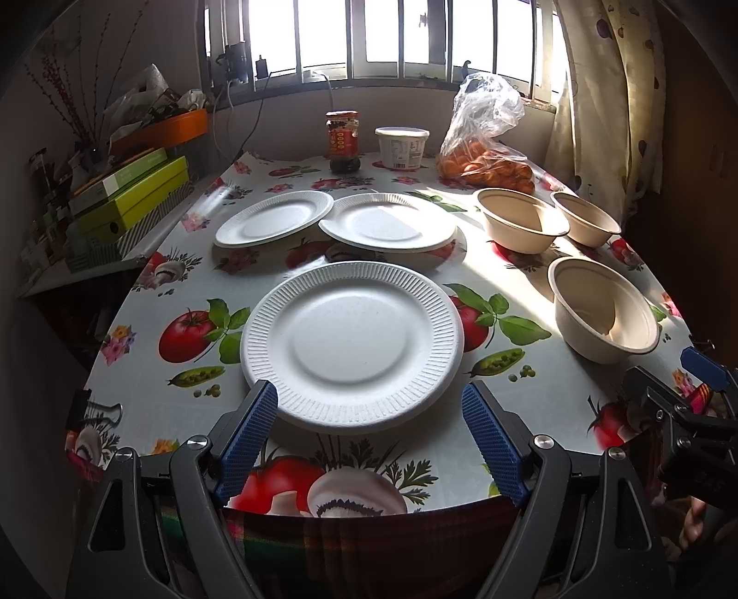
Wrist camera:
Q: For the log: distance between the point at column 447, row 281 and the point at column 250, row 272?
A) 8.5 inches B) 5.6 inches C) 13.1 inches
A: A)
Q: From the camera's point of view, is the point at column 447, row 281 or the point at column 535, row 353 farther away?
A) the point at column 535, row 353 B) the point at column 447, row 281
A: B)
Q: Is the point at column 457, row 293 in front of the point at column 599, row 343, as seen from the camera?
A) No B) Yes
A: A)
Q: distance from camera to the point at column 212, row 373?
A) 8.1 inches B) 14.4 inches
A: A)
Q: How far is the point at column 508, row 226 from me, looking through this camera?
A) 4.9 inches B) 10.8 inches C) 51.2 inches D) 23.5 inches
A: B)
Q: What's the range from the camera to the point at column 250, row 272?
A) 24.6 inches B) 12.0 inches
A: B)
